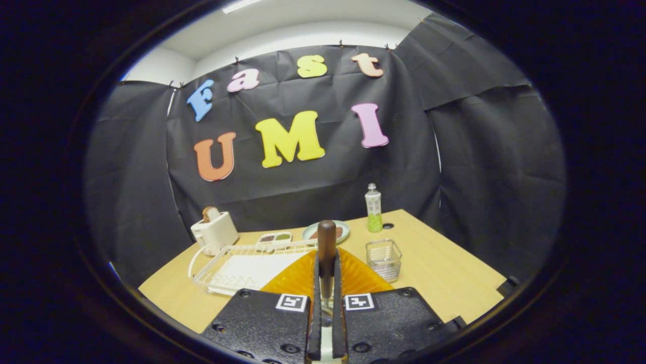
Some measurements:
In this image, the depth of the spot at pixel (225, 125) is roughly 76 centimetres.
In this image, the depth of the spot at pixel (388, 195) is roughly 89 centimetres.
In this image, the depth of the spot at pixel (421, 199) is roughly 89 centimetres.
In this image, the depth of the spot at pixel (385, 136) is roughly 84 centimetres.
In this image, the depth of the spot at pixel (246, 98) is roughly 75 centimetres.
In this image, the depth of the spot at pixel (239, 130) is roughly 78 centimetres.
